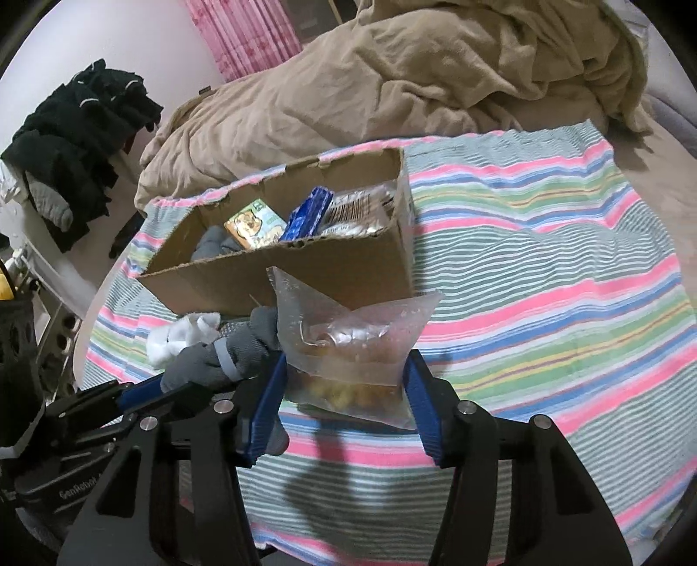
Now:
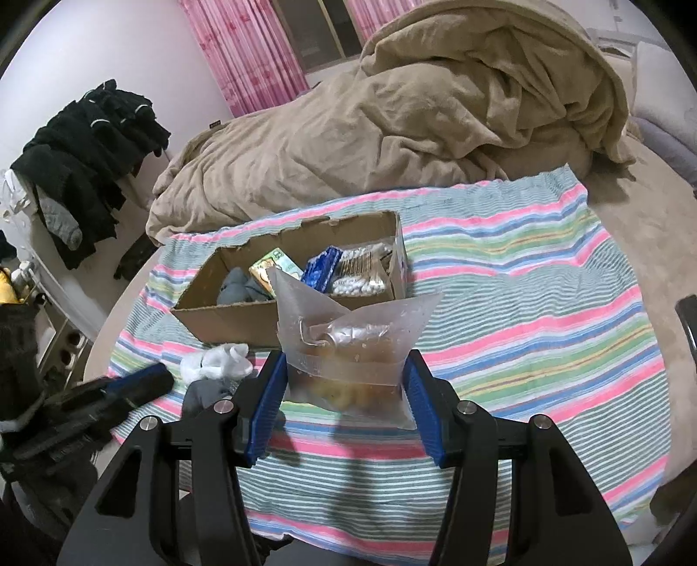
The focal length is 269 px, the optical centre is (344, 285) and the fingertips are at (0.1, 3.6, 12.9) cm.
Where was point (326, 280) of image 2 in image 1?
[311, 227]
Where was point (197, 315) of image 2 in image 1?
[161, 278]
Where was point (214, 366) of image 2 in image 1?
[180, 340]
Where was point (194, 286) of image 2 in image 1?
[165, 248]
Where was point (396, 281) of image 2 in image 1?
[404, 225]
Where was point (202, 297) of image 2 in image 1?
[175, 261]
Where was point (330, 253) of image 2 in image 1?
[317, 194]
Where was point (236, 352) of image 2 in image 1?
[204, 323]
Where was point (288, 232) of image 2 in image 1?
[271, 180]
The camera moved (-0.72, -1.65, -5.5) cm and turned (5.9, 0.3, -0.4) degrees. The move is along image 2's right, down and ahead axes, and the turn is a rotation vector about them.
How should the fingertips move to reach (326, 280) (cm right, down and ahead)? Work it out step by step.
In image 1: (311, 227)
Lens distortion: small
Without the rotation = (311, 227) rotated by (-5.9, -0.3, 0.4) degrees = (310, 255)
Shift in y = 255 - 280 = -25 px
Pixels from centre = 255 - 285 = -30 px
Depth = (focal length * move down - pixels from centre * move ahead) / shift = (269 * (-1.65) - (-30) * (-5.5)) / (-25) = (-443.85 - 165) / (-25) = -608.85 / (-25) = 24.4 cm
Right of the camera = (x - centre x) * depth / focal length = (326 - 344) * 24.4 / 269 = -1.6 cm
Down from the camera = (y - centre y) * depth / focal length = (280 - 285) * 24.4 / 269 = -0.5 cm
From the fingertips = (right, down, depth) - fingertips = (-1.6, -0.5, 24.4) - (0.1, 3.6, 12.9) = (-1.7, -4.1, 11.5) cm
Would closing now pinch that exact spot? no
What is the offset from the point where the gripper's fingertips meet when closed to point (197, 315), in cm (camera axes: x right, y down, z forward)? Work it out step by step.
In image 1: (161, 278)
Lens distortion: too large to triangulate
Depth by eye: about 25.1 cm
Right of the camera: about -15.4 cm
Down from the camera: about 3.1 cm
From the fingertips = (right, down, depth) - fingertips = (-15.4, 3.1, 25.1) - (0.1, 3.6, 12.9) = (-15.5, -0.5, 12.2) cm
Would closing now pinch that exact spot? no
